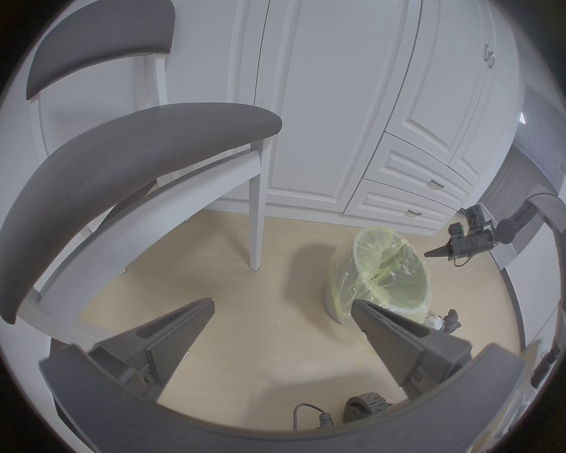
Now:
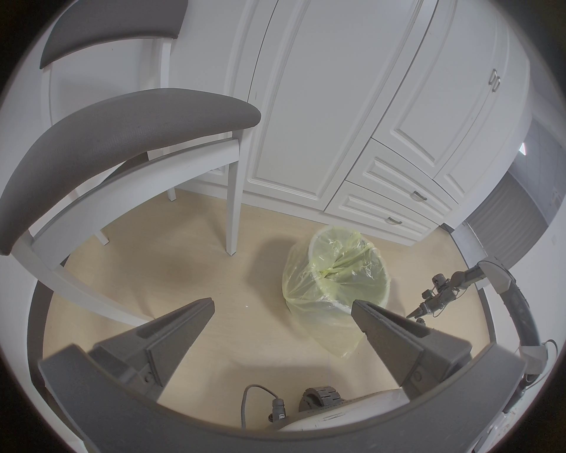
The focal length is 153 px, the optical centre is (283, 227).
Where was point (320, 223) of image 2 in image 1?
[341, 226]
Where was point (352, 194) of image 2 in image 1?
[370, 191]
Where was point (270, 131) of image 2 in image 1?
[281, 138]
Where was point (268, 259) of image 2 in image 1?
[295, 270]
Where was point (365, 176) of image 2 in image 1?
[382, 171]
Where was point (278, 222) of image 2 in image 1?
[298, 230]
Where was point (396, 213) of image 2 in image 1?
[415, 204]
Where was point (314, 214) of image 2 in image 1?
[334, 217]
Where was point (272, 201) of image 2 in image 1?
[289, 209]
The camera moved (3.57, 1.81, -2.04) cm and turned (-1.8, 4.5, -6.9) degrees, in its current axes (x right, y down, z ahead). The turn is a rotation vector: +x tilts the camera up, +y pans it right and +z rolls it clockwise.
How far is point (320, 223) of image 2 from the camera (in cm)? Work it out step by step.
Same point in image 1: (341, 226)
Lens distortion: small
Corrected for the turn = (341, 226) rotated by (1.8, -4.5, 6.9) degrees = (328, 227)
Parallax in x = 328 - 320 = 8 px, too small to triangulate
Estimated depth ≈ 75.5 cm
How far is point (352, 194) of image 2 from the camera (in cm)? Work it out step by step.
Same point in image 1: (370, 191)
Lens distortion: too large to triangulate
Estimated depth ≈ 59.7 cm
